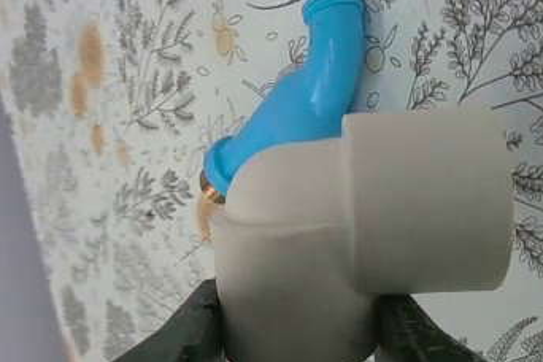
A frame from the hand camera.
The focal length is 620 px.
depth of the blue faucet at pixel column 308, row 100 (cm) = 20.9
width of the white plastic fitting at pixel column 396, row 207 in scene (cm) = 6.1
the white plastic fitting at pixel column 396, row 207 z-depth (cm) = 12.0
